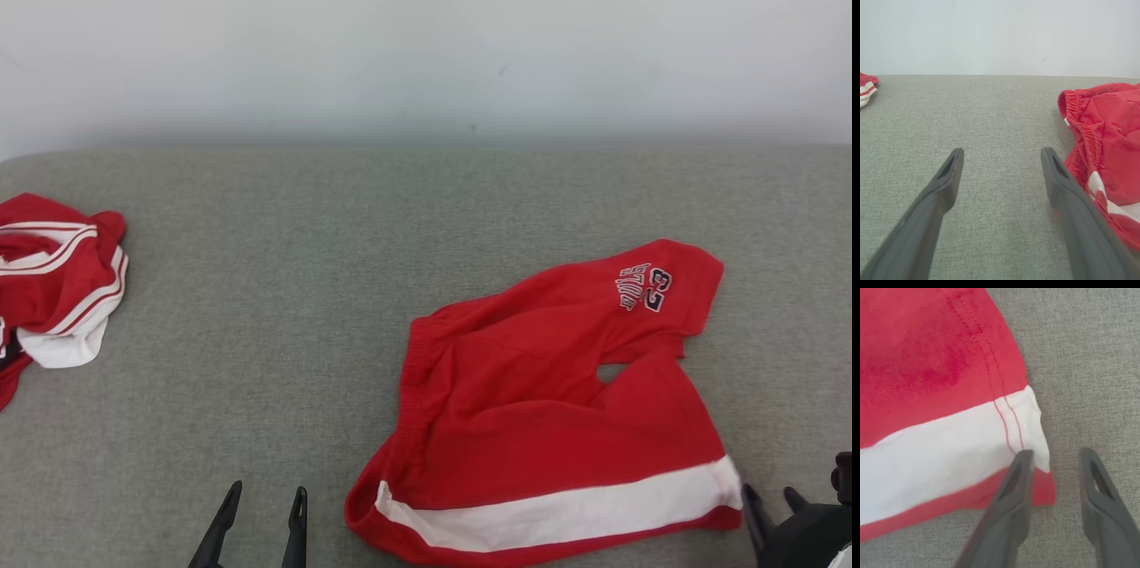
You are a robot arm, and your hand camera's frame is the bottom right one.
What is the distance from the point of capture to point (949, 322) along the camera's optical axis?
15.9cm

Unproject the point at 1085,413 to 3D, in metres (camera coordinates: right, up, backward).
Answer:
(0.045, 0.008, -0.150)

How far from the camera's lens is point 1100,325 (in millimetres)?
162

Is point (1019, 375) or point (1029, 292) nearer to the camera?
point (1019, 375)

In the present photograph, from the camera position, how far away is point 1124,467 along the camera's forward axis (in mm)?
138

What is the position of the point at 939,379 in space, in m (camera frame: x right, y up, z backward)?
(-0.030, 0.025, -0.165)

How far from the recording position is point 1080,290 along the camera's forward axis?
172 mm

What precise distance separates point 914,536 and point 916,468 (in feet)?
0.118

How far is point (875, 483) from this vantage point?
15.9 cm

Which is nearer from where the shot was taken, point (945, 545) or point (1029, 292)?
point (945, 545)

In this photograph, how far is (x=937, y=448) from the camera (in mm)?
153

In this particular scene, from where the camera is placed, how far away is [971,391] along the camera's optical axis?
0.525ft

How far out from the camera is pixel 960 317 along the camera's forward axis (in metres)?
0.158

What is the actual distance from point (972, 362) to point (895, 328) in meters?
0.039

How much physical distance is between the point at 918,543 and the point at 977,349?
0.341 feet

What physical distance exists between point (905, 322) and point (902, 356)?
17mm

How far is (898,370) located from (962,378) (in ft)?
0.105

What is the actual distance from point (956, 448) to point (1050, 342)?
78mm

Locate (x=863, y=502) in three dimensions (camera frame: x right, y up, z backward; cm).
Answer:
(-6.7, -3.8, -16.1)

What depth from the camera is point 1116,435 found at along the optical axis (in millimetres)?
143

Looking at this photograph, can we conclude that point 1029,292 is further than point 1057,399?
Yes
